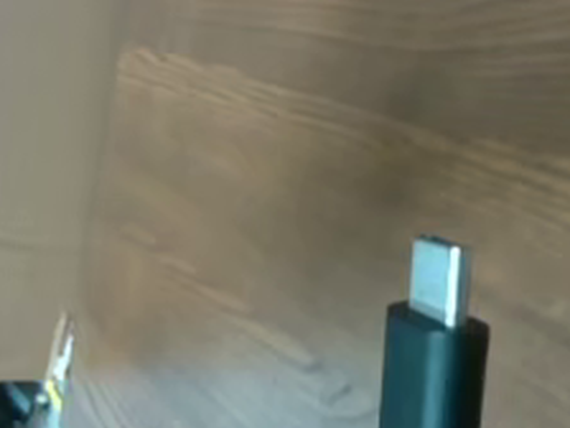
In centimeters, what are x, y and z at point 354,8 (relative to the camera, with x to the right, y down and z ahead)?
(4.7, -13.1, 53.8)

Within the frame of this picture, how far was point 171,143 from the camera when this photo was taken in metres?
0.765

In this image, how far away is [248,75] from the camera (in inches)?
25.72

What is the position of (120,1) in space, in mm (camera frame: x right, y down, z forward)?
(-161, -215, 898)

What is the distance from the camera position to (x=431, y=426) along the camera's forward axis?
7.7 centimetres

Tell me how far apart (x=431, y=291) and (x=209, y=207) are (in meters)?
0.614

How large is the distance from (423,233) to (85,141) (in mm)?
541

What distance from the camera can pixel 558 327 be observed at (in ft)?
1.202

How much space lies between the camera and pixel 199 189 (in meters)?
0.705

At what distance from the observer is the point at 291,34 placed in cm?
60.2

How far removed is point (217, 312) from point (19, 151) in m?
0.336

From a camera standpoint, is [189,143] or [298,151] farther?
[189,143]

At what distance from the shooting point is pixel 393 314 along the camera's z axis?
0.264ft

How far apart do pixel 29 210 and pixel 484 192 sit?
601mm

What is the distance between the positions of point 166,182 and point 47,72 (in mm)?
202

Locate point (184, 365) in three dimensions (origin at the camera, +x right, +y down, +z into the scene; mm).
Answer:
(-80, 126, 703)

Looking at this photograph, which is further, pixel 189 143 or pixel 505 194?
pixel 189 143

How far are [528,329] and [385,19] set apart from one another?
0.222 m

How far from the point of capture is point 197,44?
73.7 cm

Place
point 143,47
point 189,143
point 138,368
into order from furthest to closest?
1. point 143,47
2. point 138,368
3. point 189,143

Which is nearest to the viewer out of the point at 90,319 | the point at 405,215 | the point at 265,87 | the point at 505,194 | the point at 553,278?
the point at 553,278

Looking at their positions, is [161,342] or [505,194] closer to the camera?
[505,194]

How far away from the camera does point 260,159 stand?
0.625 metres
